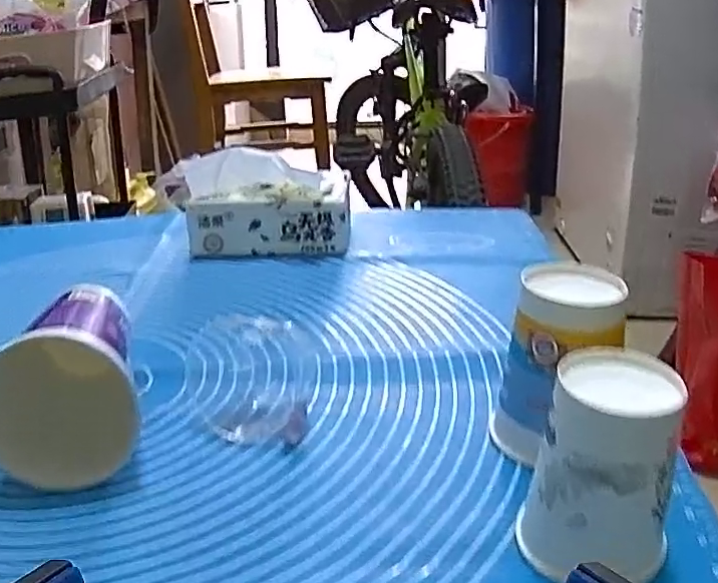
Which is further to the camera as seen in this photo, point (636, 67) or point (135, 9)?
point (135, 9)

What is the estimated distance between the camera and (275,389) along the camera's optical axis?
0.43m

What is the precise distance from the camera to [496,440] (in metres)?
0.37

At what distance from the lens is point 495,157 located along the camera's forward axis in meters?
2.15

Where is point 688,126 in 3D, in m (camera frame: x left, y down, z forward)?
(-0.654, -0.347, 1.383)

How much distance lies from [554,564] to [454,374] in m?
0.17

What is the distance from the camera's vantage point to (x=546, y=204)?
216.7 cm

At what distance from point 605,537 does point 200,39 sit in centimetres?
198.7

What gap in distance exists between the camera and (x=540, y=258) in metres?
0.63

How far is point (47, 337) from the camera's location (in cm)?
31.7

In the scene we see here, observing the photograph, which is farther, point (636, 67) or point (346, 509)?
point (636, 67)

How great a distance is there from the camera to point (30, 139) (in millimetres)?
1264

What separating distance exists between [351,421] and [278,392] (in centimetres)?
5.3

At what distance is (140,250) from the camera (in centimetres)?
65.7

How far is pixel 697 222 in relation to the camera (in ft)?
4.75

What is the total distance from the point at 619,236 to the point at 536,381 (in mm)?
1319

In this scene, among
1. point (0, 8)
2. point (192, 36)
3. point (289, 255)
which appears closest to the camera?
point (289, 255)

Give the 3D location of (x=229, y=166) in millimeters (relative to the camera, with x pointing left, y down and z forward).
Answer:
(107, -106, 618)

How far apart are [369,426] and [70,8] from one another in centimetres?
83.3

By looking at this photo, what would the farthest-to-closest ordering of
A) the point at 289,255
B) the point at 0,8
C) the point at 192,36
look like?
the point at 192,36 → the point at 0,8 → the point at 289,255

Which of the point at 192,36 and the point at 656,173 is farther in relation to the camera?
the point at 192,36

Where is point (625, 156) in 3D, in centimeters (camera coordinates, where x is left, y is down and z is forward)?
(-55.5, -29.4, 149.6)

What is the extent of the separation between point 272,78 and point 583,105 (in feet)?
2.78
